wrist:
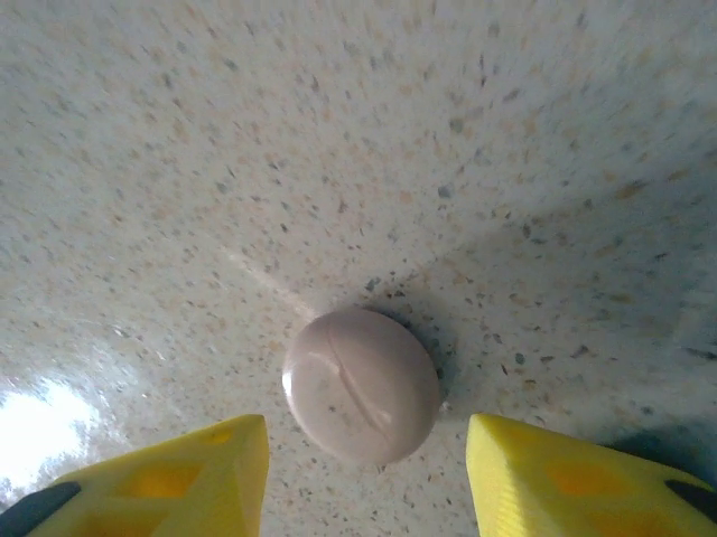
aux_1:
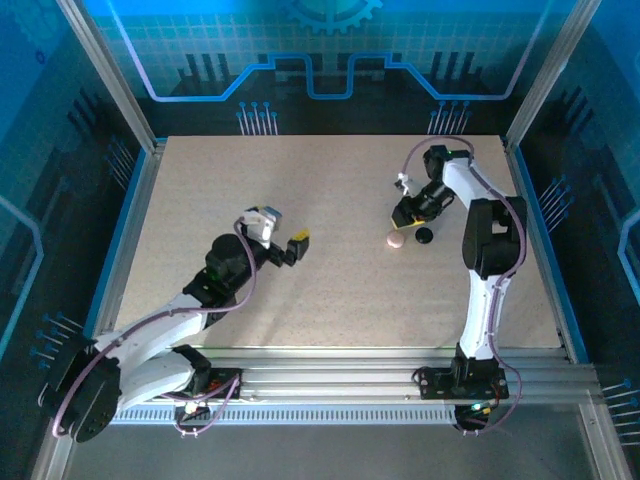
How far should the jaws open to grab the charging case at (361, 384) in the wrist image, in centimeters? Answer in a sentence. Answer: Edge to edge, the charging case at (361, 384) in the wrist image spans 5cm.
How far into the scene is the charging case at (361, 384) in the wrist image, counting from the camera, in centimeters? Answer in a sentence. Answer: From where the picture was taken, the charging case at (361, 384) in the wrist image is about 12cm away.
